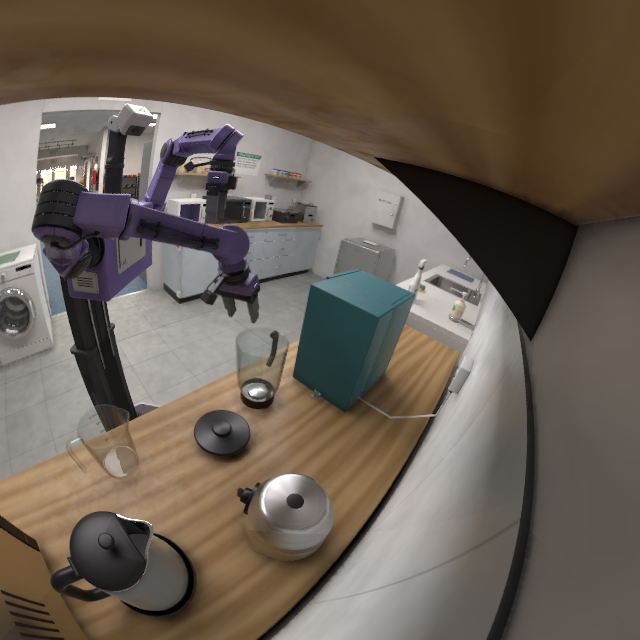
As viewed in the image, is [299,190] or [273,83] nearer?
[273,83]

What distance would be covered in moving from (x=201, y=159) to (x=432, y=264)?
3.137 m

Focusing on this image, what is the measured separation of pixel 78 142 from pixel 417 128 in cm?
1250.4

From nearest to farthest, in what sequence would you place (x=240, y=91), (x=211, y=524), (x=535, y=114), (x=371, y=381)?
(x=535, y=114) → (x=240, y=91) → (x=211, y=524) → (x=371, y=381)

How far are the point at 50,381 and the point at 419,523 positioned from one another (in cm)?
248.5

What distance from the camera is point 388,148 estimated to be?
0.190 meters

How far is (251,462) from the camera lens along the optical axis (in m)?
0.587

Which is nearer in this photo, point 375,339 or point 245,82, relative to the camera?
point 245,82

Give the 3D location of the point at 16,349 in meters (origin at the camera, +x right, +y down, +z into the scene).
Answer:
(-2.618, 0.254, 1.280)

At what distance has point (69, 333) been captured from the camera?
1.846 metres

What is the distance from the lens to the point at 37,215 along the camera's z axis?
21.3 cm

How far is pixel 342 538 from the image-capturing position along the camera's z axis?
452mm

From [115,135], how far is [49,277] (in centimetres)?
398.5

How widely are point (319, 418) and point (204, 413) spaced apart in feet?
1.088

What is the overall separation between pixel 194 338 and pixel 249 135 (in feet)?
8.773

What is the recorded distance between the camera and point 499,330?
16.13 inches

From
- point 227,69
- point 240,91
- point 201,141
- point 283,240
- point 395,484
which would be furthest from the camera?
point 283,240

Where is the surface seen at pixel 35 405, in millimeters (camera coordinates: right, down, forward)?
(-2037, 612, 1112)

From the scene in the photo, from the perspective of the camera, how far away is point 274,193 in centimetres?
379.9

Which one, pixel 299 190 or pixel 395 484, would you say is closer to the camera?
pixel 395 484

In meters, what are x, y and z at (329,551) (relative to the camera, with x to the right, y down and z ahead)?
(0.020, 0.478, 0.421)

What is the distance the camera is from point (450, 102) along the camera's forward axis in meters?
0.069

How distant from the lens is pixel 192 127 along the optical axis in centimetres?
230.4
